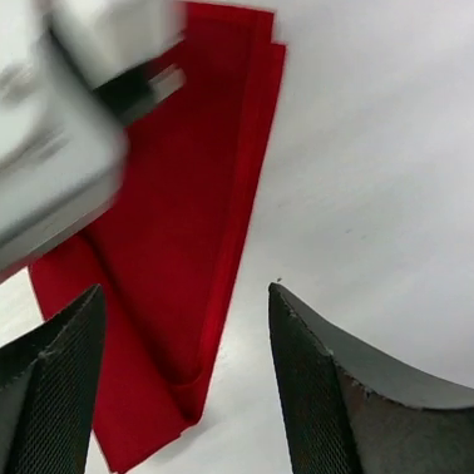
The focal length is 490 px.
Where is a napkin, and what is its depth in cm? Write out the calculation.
Location: (193, 184)
Opposite edges: (94, 428), (200, 3)
Size in pixels = √((200 - 94)² + (428 - 3)²) = 438 px
Actual size ≈ 21.7 cm
Distance from the camera = focal length × actual size / size in pixels = 490 × 21.7 / 438 = 24.3 cm
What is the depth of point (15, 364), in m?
0.09
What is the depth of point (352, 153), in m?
0.24
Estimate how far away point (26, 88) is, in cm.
8.5
